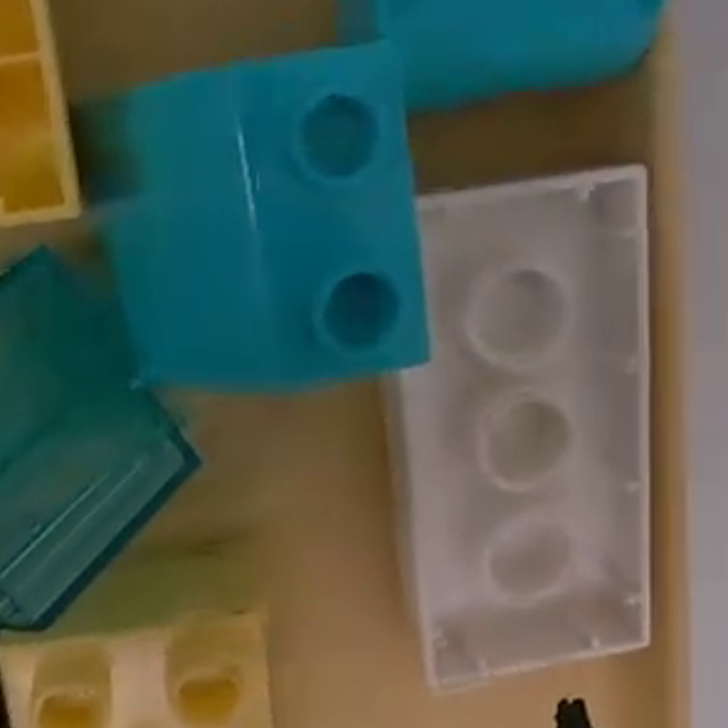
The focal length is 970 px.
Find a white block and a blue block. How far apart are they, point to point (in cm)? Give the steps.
White block: pixel (521, 433), depth ~ 12.2 cm
Blue block: pixel (1, 452), depth ~ 10.4 cm
Difference in the image plane ~ 6.2 cm
Depth difference = 12.2 - 10.4 = 1.8 cm
Total distance = sqrt(difference in the image plane**2 + depth difference**2) = sqrt(6.2**2 + 1.8**2) = 6.5 cm
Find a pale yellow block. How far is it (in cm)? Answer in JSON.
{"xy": [144, 697], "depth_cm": 12.0}
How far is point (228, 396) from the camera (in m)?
0.13
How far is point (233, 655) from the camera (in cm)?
12.1
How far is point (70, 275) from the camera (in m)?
0.11
